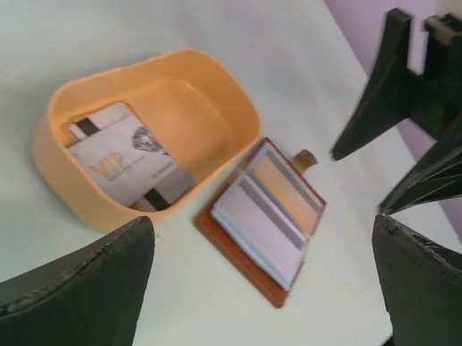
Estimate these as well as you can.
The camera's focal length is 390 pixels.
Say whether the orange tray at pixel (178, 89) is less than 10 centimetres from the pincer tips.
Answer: no
